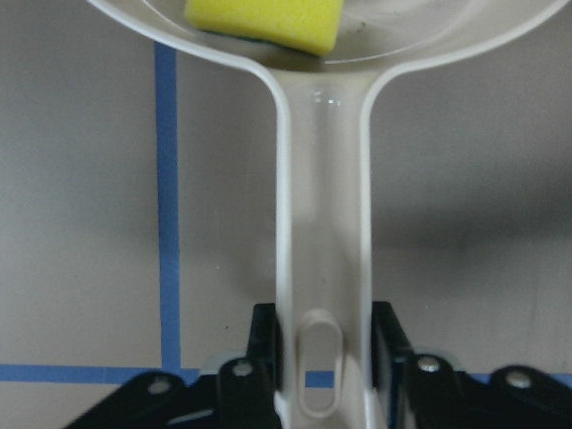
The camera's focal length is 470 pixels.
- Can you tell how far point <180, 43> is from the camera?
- Its depth is about 0.170 m.
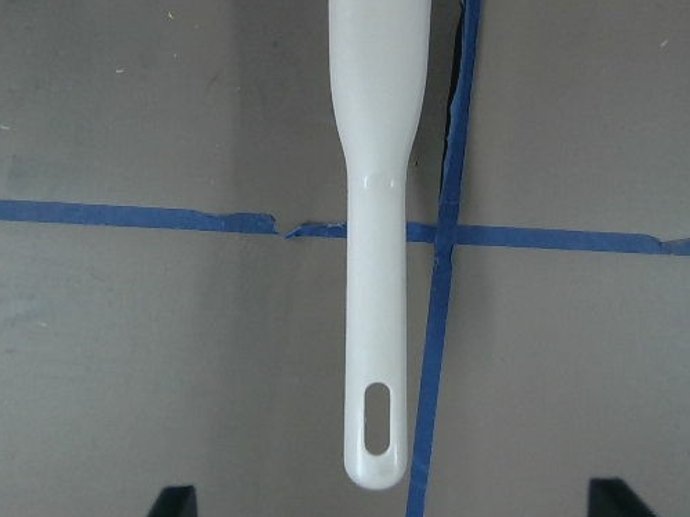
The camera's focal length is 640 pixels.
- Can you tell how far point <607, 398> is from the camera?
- Its depth is about 0.341 m.
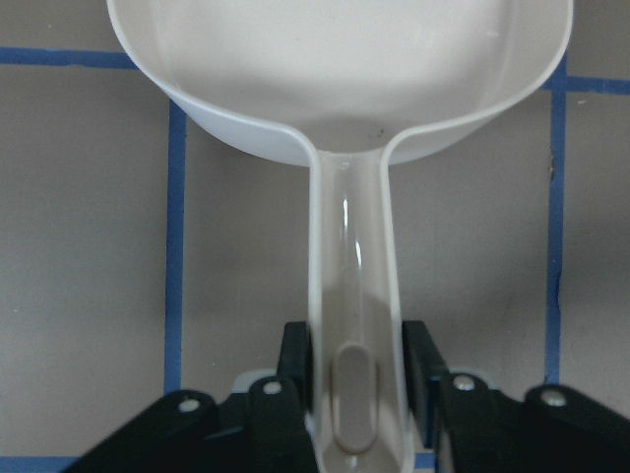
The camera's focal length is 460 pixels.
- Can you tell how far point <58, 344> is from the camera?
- Its depth is about 0.269 m.
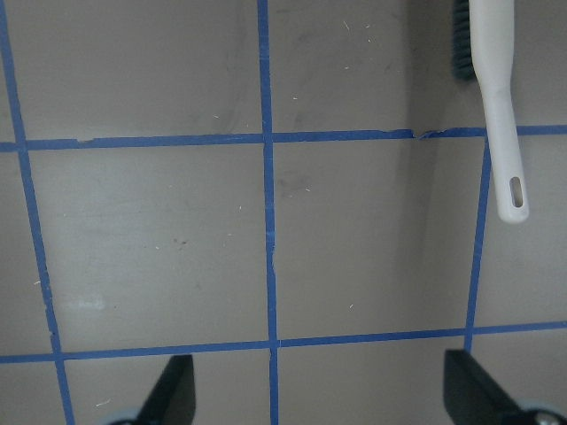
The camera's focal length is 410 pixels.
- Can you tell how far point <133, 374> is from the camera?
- Its depth is about 0.477 m.
